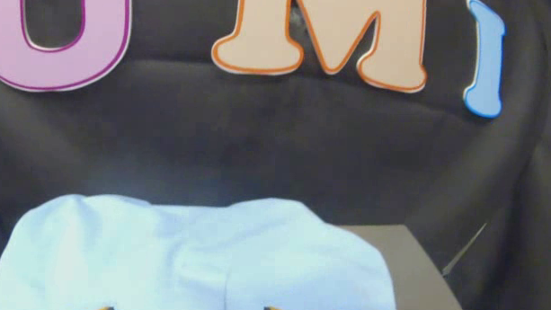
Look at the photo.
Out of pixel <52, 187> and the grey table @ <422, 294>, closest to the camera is the grey table @ <422, 294>.
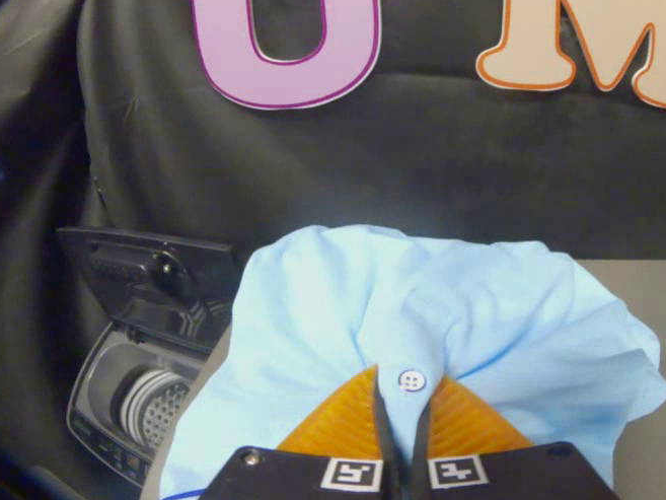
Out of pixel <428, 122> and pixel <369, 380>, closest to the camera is pixel <369, 380>.
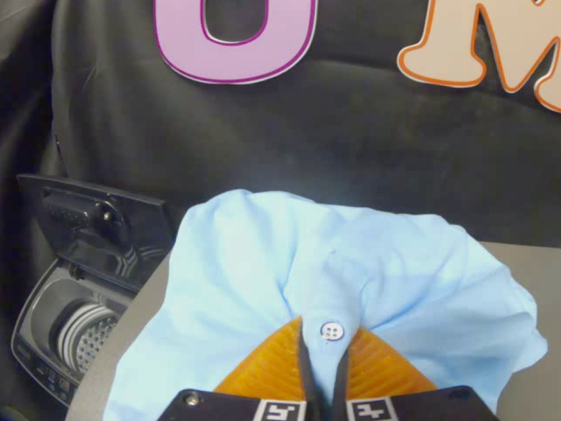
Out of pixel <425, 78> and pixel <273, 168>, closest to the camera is pixel <425, 78>.
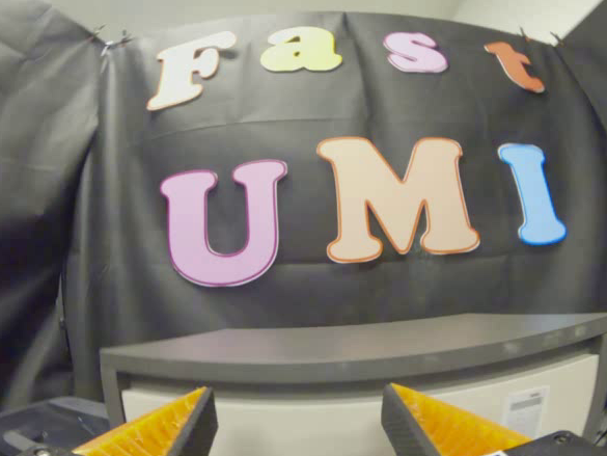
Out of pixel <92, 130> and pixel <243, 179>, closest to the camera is pixel <243, 179>.
